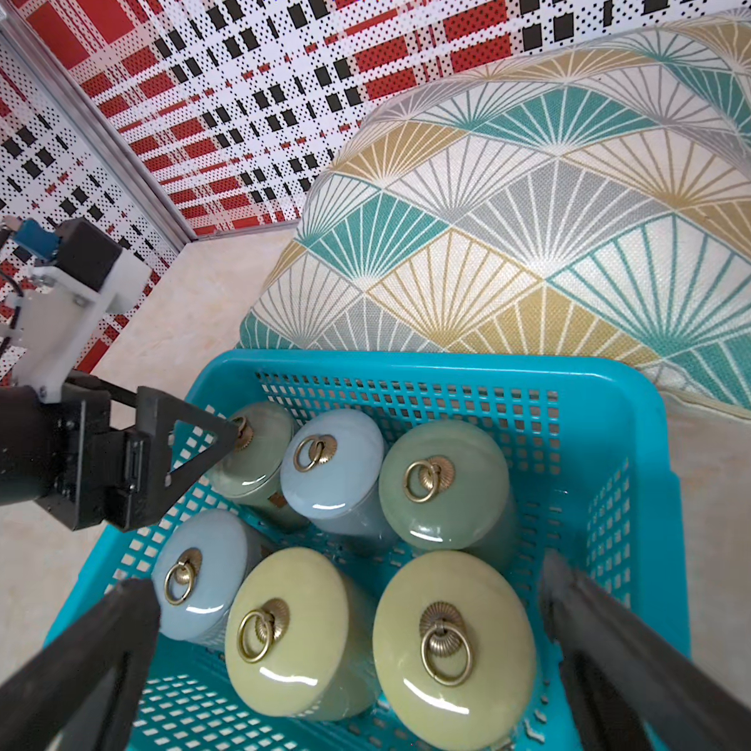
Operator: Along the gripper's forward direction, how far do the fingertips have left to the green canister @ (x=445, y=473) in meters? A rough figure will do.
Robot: 0.14 m.
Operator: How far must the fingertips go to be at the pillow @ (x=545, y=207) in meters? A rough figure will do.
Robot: approx 0.26 m
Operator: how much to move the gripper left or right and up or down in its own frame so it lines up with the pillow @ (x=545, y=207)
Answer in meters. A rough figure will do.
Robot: The alignment correction needed for the pillow @ (x=545, y=207) in the gripper's frame is 0.12 m to the right and 0.06 m up.
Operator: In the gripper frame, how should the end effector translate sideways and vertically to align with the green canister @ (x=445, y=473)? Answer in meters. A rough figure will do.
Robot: Go 0.06 m to the right and 0.08 m down.
